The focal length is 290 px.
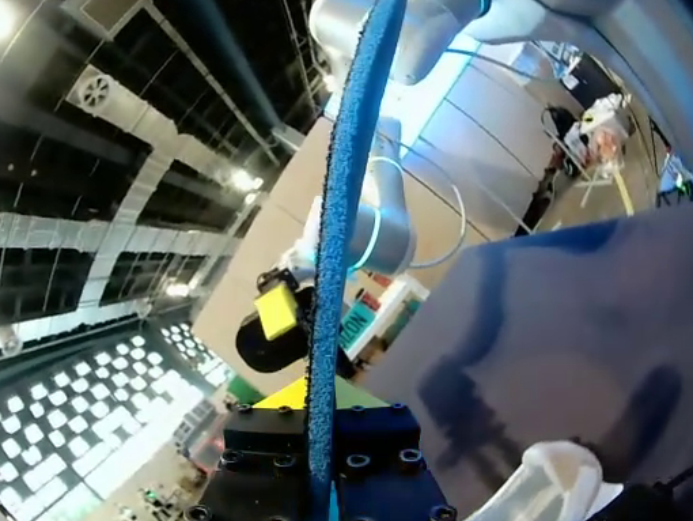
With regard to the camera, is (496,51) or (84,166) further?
(84,166)

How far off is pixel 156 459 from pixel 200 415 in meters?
3.998

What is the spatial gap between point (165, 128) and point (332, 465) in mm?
6250

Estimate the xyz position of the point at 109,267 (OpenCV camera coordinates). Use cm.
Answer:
(-580.3, 12.6, 530.7)

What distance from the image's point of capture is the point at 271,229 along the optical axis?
225.0cm

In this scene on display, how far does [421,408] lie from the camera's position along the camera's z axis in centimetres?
51.6

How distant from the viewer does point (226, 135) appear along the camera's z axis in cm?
614.4

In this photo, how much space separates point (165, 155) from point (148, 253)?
320.2 centimetres

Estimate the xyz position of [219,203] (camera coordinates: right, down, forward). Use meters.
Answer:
(-3.622, -1.668, 7.583)

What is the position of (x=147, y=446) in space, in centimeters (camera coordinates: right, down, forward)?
(-477.6, 458.6, 465.3)

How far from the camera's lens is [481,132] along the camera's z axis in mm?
2075

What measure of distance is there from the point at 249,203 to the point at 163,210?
2.500 meters

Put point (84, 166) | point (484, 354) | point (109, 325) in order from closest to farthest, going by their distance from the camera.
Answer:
1. point (484, 354)
2. point (84, 166)
3. point (109, 325)

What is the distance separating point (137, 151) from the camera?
14.793ft

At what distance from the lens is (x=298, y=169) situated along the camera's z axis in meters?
2.129

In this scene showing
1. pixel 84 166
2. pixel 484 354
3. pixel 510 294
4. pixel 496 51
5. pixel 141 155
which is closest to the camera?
pixel 484 354

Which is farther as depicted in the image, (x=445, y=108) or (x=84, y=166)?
(x=84, y=166)

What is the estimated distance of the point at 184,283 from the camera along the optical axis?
25.510ft

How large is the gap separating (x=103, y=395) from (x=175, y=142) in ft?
21.605

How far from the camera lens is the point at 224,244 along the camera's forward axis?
785.1 centimetres

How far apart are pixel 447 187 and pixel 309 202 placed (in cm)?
107.2

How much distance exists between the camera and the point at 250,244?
90.62 inches

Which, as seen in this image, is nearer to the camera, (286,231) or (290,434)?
(290,434)
